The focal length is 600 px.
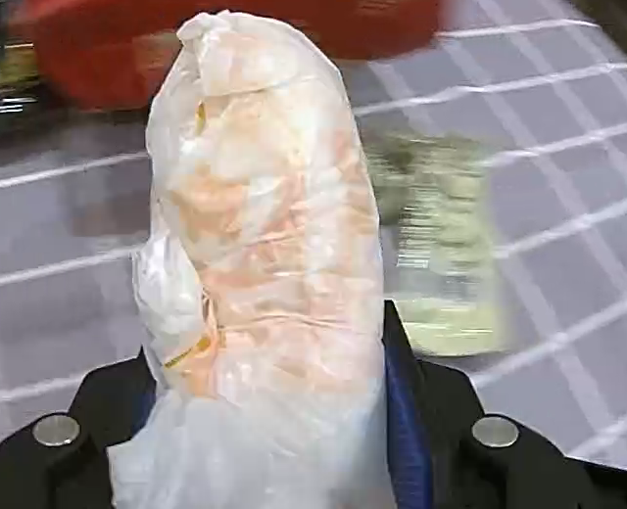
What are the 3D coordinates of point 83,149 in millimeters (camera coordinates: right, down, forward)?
(-73, -32, 179)

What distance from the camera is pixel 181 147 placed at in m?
0.104

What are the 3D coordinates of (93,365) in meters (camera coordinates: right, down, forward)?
(-0.055, 0.030, 0.146)

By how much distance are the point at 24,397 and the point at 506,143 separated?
180mm

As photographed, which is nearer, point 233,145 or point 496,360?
point 233,145

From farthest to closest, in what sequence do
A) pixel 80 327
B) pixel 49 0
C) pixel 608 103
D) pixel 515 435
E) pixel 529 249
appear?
pixel 608 103
pixel 529 249
pixel 80 327
pixel 49 0
pixel 515 435

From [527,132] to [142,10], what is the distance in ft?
0.491

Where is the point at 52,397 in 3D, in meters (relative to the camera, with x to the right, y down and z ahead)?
(-0.064, 0.038, 0.139)

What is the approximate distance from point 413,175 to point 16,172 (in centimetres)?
12.3

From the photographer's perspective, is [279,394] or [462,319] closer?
[279,394]

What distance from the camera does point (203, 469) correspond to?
83mm

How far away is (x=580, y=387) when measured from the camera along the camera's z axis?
16.6cm

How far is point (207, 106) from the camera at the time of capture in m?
0.107

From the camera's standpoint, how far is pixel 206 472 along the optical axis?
0.272 ft

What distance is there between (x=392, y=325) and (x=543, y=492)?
0.048 m

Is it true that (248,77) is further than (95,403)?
Yes

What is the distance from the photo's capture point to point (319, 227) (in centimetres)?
10.7

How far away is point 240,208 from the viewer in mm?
104

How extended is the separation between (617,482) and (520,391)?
88 millimetres

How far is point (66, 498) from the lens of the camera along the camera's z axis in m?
0.070

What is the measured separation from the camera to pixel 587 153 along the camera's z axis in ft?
0.719

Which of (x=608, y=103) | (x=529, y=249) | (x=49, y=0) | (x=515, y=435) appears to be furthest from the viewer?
(x=608, y=103)

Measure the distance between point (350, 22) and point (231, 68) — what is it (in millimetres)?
68
